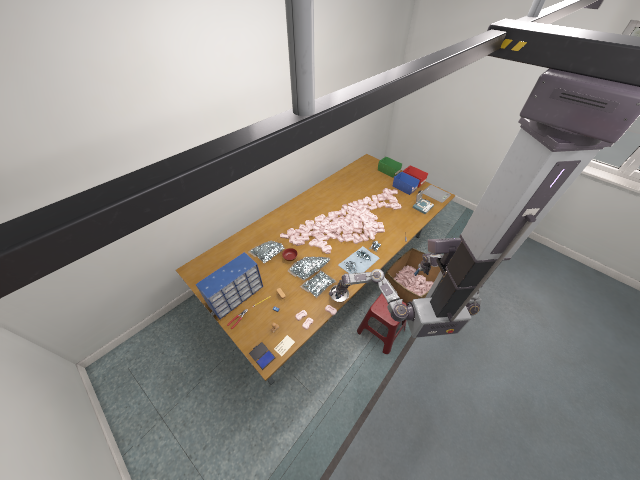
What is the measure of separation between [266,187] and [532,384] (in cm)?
310.7

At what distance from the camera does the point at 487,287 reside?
306.8cm

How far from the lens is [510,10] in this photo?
2.60m

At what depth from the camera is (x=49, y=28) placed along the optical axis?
1.33 m

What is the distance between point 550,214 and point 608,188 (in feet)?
1.86

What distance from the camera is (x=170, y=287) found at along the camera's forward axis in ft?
8.95

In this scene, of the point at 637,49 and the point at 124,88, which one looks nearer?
the point at 637,49

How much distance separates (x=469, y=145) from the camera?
11.518 ft

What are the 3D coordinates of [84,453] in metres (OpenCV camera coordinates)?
(-1.498, 1.358, 1.741)

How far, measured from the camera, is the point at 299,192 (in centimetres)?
342.1

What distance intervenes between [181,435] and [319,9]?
3.65 m

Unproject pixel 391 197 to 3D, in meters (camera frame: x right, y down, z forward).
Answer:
(0.759, -0.451, 2.907)

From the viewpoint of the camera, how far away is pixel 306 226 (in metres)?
2.65

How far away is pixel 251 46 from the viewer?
6.772 ft

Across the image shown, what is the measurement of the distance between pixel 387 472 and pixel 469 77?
3917mm

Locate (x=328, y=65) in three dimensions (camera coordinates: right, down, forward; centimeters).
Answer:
(8.4, -171.7, 269.2)

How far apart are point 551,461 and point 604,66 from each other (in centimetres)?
271.6

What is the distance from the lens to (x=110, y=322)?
2.44 m

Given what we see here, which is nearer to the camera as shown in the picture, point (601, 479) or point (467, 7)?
point (601, 479)

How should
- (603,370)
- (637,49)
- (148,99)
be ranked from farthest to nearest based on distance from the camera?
(603,370) → (148,99) → (637,49)

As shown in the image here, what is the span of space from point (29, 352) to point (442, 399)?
3168 millimetres

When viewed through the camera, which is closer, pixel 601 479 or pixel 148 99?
pixel 148 99

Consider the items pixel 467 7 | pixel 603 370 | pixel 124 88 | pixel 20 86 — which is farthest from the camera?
pixel 467 7
